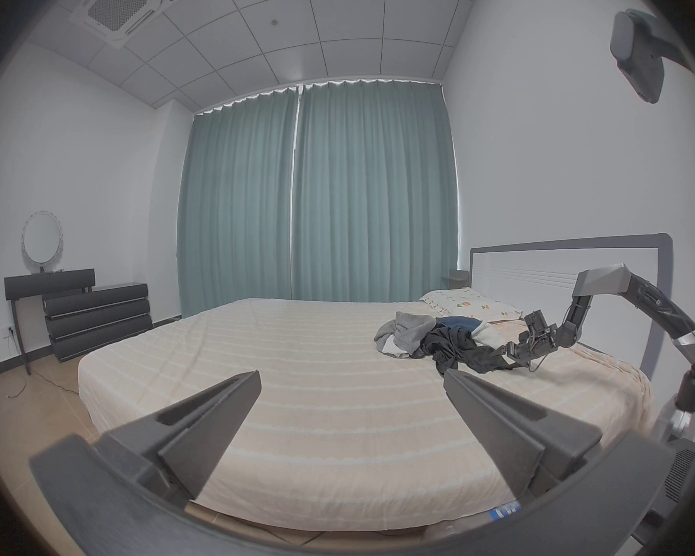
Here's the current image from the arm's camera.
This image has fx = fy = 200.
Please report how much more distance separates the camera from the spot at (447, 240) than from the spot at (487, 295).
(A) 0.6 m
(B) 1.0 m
A
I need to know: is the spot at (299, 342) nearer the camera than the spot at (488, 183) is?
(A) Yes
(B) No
A
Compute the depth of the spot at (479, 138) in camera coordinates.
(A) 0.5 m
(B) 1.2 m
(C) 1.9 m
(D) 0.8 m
B
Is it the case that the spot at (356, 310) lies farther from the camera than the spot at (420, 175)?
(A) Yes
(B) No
B
